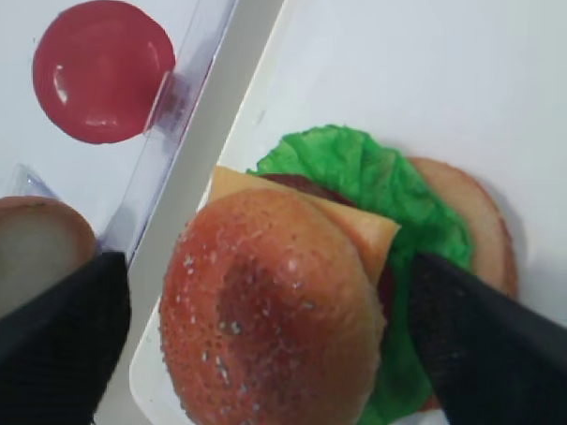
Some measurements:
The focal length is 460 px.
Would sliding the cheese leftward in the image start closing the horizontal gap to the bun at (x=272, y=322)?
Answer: yes
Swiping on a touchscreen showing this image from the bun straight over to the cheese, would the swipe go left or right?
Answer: right
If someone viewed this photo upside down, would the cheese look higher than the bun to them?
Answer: no
